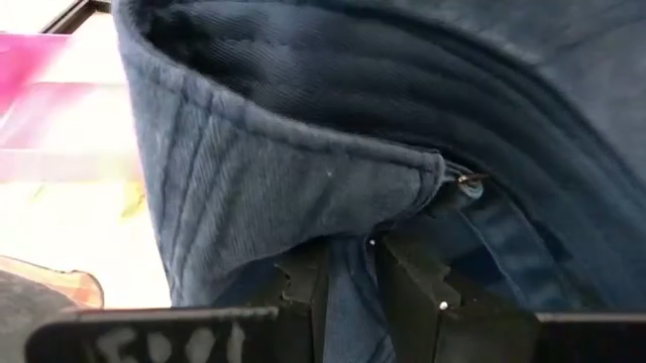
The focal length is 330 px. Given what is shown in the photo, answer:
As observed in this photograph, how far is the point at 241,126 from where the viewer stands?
7.7 centimetres

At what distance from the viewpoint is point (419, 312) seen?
0.069 meters

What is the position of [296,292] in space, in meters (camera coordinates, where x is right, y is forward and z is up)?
(-0.006, 0.063, -0.021)

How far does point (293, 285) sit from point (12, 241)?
409 mm

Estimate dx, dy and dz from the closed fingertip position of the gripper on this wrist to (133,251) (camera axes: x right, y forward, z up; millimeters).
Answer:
(-208, 225, -50)

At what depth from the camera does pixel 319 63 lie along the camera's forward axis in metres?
0.086

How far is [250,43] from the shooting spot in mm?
85

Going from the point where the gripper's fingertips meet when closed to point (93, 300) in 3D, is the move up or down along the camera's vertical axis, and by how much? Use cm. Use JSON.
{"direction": "down", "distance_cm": 9.1}

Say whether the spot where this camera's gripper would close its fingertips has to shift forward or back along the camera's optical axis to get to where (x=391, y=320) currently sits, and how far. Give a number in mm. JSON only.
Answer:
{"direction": "back", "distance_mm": 22}

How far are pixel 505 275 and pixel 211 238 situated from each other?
3.73 inches

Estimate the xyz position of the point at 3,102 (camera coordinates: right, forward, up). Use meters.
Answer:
(-0.418, 0.421, 0.107)

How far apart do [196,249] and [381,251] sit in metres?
0.052

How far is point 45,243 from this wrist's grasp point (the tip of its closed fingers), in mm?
373

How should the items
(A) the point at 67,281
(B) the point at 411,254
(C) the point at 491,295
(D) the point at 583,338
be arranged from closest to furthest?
1. (D) the point at 583,338
2. (C) the point at 491,295
3. (B) the point at 411,254
4. (A) the point at 67,281

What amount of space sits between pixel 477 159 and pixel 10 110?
1.836ft

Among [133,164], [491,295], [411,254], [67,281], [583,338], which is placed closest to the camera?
[583,338]

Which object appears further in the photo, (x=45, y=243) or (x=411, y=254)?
(x=45, y=243)

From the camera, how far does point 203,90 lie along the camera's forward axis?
7.6 cm

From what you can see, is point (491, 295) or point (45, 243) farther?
point (45, 243)

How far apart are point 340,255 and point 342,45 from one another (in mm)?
58

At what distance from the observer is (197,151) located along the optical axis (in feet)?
0.269

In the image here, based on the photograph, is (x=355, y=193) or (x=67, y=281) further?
(x=67, y=281)

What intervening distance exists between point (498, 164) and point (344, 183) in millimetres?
52

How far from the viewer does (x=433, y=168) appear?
8.9 cm

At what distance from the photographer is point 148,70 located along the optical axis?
3.06 inches

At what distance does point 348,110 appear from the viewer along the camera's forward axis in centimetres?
9.2

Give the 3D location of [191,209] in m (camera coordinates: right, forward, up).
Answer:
(-0.036, 0.088, -0.007)
